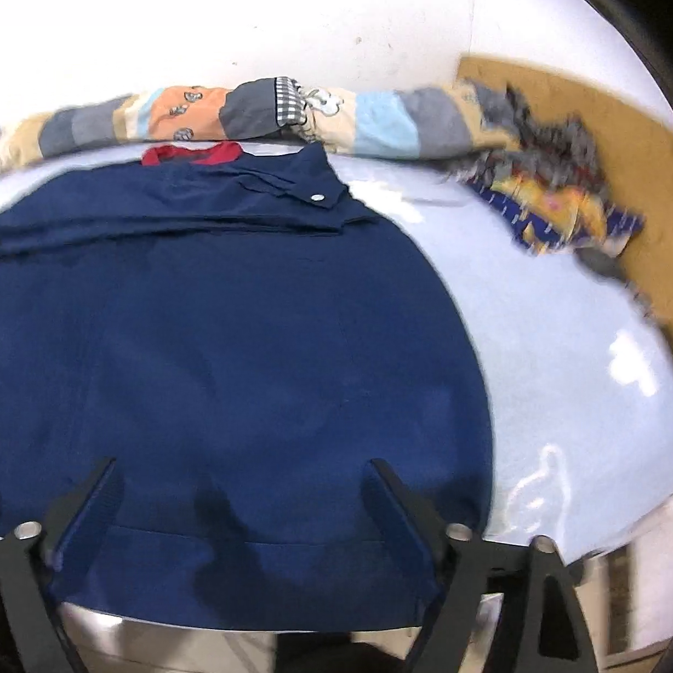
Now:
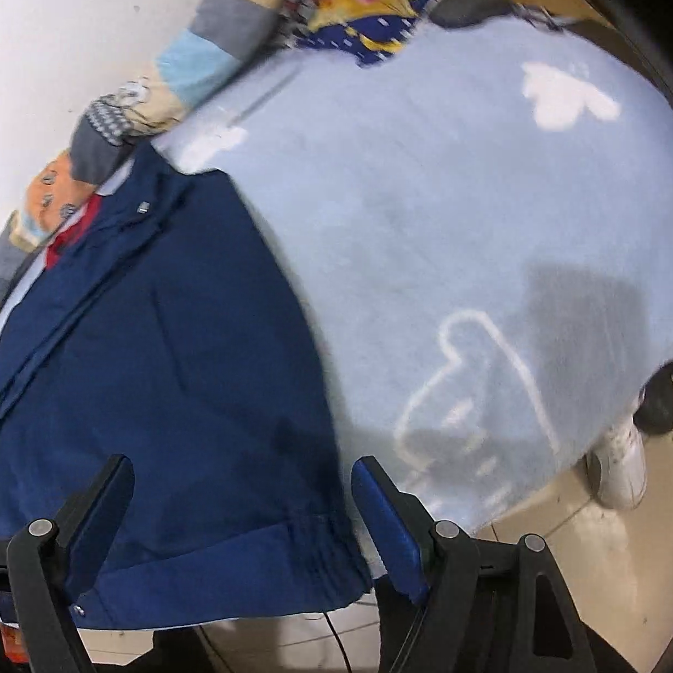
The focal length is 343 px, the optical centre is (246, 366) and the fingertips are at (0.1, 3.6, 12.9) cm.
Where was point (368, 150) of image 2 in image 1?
[518, 313]
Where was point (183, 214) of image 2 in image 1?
[363, 235]
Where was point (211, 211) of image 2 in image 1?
[398, 256]
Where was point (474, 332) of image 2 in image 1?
[554, 461]
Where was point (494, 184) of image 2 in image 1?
[578, 390]
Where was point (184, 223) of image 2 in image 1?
[366, 243]
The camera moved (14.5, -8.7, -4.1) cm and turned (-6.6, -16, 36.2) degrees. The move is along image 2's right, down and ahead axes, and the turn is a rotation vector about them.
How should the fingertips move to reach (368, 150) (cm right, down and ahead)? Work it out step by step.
In image 1: (518, 313)
Lens distortion: too large to triangulate
Depth by eye ≈ 21.9 cm
Right of the camera ≈ 9.7 cm
Down from the camera ≈ -17.1 cm
From the fingertips = (right, down, depth) - fingertips = (9.7, -17.1, 21.9) - (0.1, 3.6, 12.9) = (9.6, -20.7, 9.0) cm
Would closing now pinch that exact spot? no
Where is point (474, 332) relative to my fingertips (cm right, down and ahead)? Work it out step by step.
In image 1: (554, 461)
Lens distortion: too large to triangulate
Depth by eye ≈ 13.6 cm
Right of the camera ≈ 10.9 cm
Down from the camera ≈ -1.6 cm
From the fingertips = (right, down, depth) - fingertips = (10.9, -1.6, 13.6) - (0.1, 3.6, 12.9) = (10.8, -5.2, 0.7) cm
Would closing now pinch that exact spot? no
